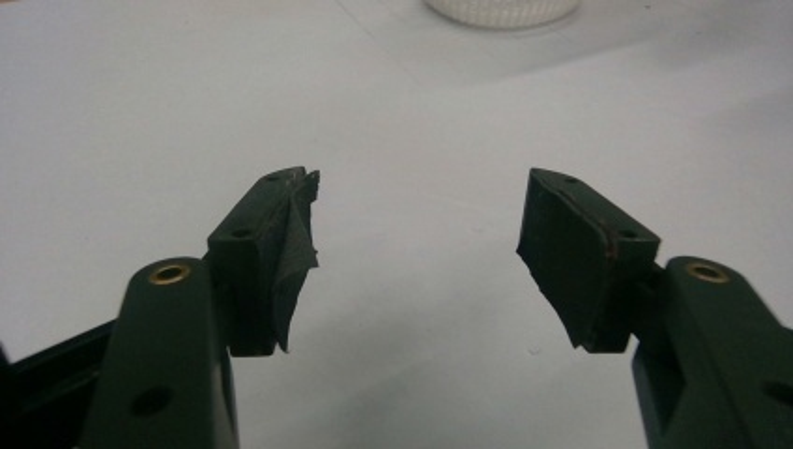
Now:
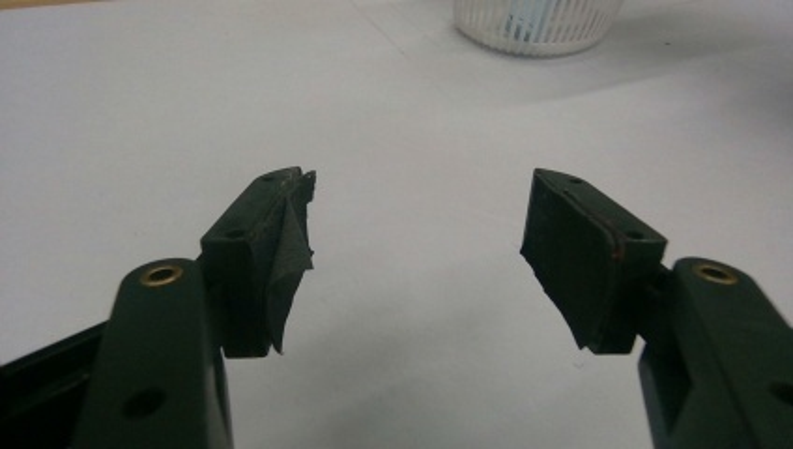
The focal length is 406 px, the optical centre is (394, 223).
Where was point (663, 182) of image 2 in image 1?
[632, 157]
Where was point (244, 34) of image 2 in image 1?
[204, 20]
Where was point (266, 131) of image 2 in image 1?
[225, 124]
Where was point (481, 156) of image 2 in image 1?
[446, 138]
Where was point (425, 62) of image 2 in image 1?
[392, 41]
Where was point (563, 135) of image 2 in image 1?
[532, 112]
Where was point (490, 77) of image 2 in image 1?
[459, 54]
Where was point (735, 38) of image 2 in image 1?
out of view
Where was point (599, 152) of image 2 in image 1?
[568, 128]
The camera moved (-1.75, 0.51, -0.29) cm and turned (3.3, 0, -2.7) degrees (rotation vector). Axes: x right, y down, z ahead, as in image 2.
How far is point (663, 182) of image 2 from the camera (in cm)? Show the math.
In image 1: (632, 157)
Lens distortion: small
Without the rotation = (632, 157) rotated by (-3.3, 0, 2.7) degrees = (633, 192)
Parallax in x = 633 − 663 = -30 px
Pixels from centre = 633 − 394 = 239 px
Depth = (focal length × move right − pixels from centre × move ahead) / parallax = (406 × (-1.75) − 239 × (-0.29)) / (-30) = (-710.5 − (-69.31)) / (-30) = -641.19 / (-30) = 21.4 cm
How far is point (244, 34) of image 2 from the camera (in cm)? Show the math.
In image 1: (204, 20)
Lens distortion: small
Without the rotation = (204, 20) rotated by (-3.3, 0, 2.7) degrees = (218, 40)
Parallax in x = 218 − 244 = -26 px
Pixels from centre = 218 − 394 = -176 px
Depth = (focal length × move right − pixels from centre × move ahead) / parallax = (406 × (-1.75) − (-176) × (-0.29)) / (-26) = (-710.5 − 51.04) / (-26) = -761.54 / (-26) = 29.3 cm
